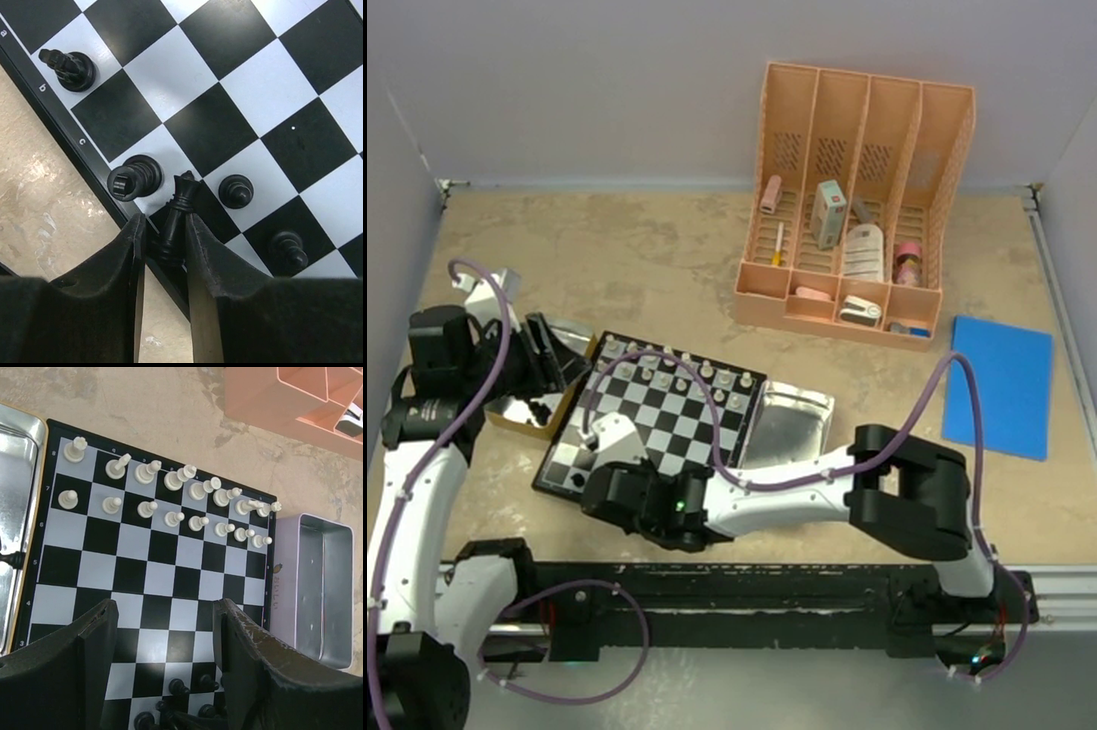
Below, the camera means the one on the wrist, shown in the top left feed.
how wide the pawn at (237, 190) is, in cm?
1.5 cm
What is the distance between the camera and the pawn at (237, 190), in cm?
14.4 cm
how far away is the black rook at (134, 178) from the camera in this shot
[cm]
13.6 cm
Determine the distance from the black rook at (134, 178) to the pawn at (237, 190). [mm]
45 mm
